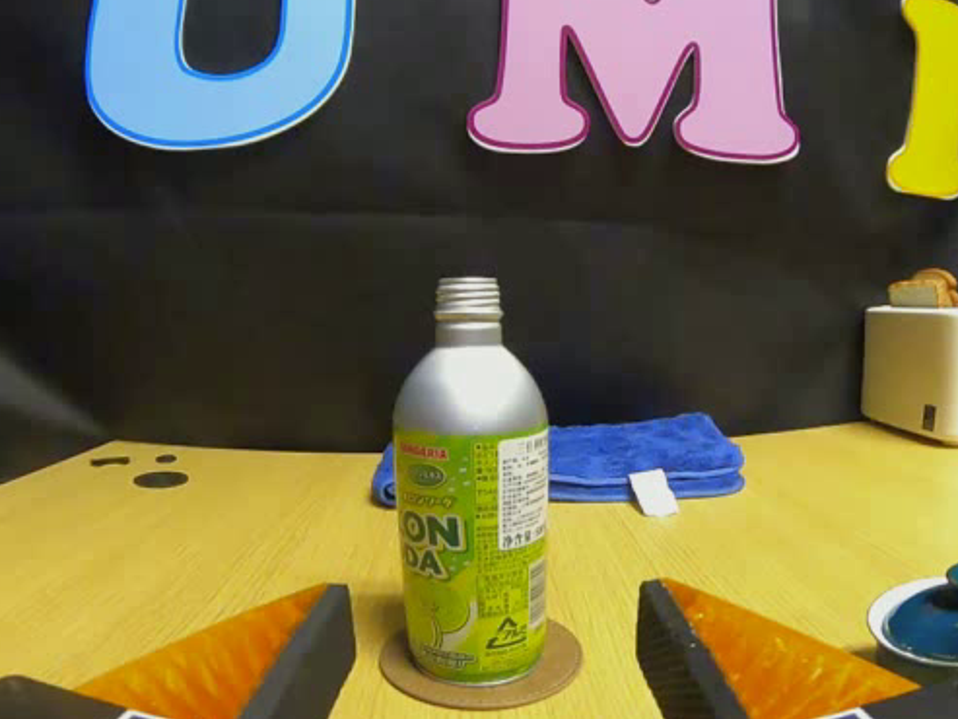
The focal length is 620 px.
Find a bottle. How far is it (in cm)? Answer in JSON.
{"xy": [471, 510], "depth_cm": 22.2}
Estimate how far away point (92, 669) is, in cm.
20.0
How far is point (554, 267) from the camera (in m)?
0.63
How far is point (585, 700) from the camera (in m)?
0.22
